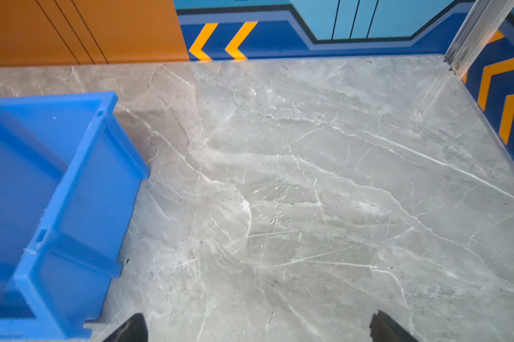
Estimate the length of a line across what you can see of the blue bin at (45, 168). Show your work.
Physical span ≈ 25.0 cm
Opposite edges: (46, 96), (46, 339)
Span in pixels = 339 − 96 = 243 px
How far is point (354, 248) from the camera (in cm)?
27.7
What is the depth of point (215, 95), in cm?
43.6
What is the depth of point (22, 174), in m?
0.29
